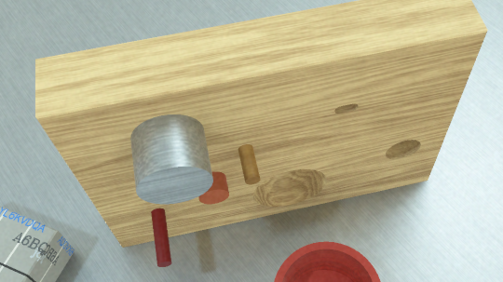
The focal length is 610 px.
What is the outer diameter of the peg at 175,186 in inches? roughly 1.1 inches
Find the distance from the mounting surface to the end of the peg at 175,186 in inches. roughly 0.9 inches
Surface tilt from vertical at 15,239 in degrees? roughly 90°
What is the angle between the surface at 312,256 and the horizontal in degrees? roughly 86°
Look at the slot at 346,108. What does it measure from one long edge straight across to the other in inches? roughly 0.2 inches
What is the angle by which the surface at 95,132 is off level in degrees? roughly 90°
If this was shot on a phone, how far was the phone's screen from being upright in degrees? roughly 59°
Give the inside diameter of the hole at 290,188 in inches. roughly 1.5 inches
